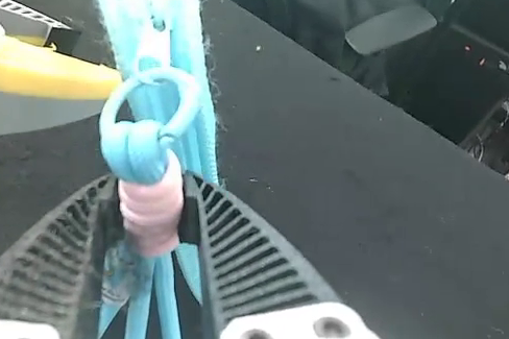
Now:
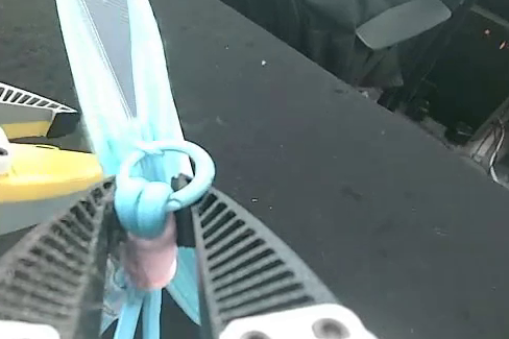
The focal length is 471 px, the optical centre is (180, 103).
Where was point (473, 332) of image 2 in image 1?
[484, 321]
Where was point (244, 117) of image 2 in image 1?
[241, 100]
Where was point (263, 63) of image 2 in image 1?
[258, 48]
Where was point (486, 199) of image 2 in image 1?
[488, 190]
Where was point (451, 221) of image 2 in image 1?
[455, 210]
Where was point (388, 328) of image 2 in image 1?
[397, 315]
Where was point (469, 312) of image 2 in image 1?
[479, 301]
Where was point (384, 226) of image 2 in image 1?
[388, 213]
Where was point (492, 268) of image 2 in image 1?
[499, 258]
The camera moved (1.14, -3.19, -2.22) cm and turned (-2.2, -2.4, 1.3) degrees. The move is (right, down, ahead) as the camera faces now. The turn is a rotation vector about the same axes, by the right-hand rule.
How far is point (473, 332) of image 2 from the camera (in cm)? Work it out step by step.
In image 1: (484, 321)
Lens distortion: small
With the camera's turn undone = (484, 321) rotated by (2.2, 2.4, -1.3) degrees = (512, 298)
Parallax in x = 512 - 473 = 39 px
Pixels from centre = 512 - 180 = 332 px
Depth = (focal length * move right - pixels from centre * move ahead) / parallax = (471 * 1.14 - 332 * (-2.22)) / 39 = (536.94 - (-737.04)) / 39 = 1273.98 / 39 = 32.7 cm
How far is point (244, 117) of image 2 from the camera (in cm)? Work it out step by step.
In image 1: (241, 100)
Lens distortion: small
With the camera's turn undone = (241, 100) rotated by (2.2, 2.4, -1.3) degrees = (261, 80)
Parallax in y = 80 - 117 = -37 px
Pixels from centre = 80 - 103 = -23 px
Depth = (focal length * move down - pixels from centre * move ahead) / parallax = (471 * (-3.19) - (-23) * (-2.22)) / (-37) = (-1502.49 - 51.06) / (-37) = -1553.55 / (-37) = 42.0 cm
